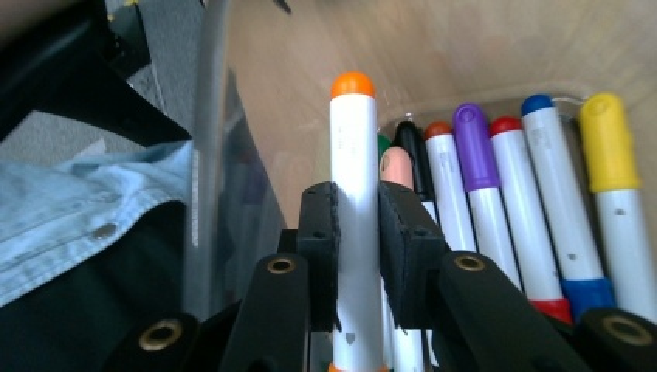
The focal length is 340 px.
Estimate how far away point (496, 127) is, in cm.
17.0
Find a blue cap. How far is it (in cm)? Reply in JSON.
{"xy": [588, 293], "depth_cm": 14.4}
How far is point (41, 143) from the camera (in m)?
1.204
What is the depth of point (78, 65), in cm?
31.5
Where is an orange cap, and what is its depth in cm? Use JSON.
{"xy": [352, 81], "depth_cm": 9.6}
